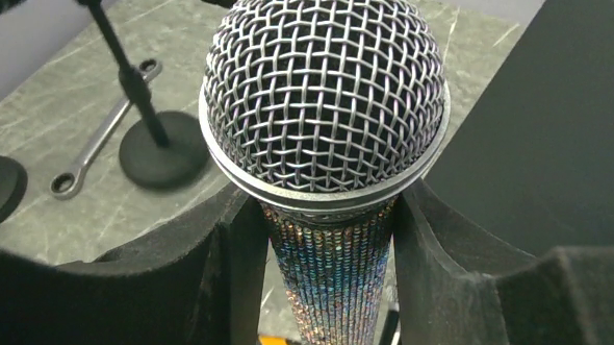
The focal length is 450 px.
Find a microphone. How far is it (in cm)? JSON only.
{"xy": [324, 109], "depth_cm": 7.9}
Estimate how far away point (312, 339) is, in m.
0.171
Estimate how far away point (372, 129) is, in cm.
8.1
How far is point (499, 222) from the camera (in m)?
0.402
